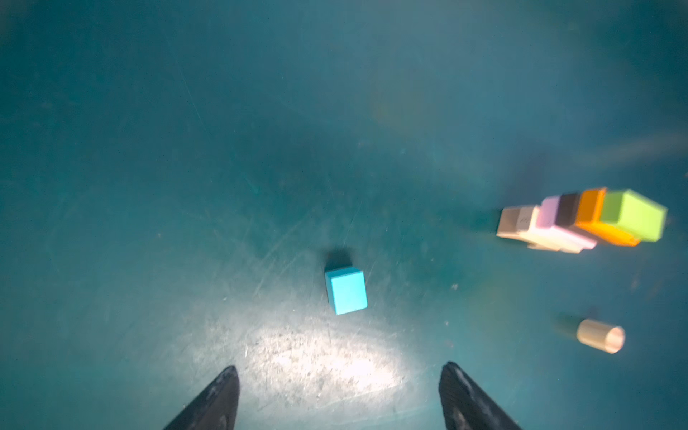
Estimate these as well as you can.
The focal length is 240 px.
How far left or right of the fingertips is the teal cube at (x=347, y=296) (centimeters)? 0.9 cm to the right, more or less.
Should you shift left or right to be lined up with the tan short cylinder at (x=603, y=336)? Right, no doubt.
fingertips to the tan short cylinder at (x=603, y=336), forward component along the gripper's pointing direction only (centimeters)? The tan short cylinder at (x=603, y=336): 14.5 cm.
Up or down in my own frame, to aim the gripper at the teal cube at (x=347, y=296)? Move down.
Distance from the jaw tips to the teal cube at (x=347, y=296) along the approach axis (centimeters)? Estimated 10.2 cm.
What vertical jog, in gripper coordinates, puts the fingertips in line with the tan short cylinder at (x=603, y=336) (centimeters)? The gripper should go 14.4 cm down.
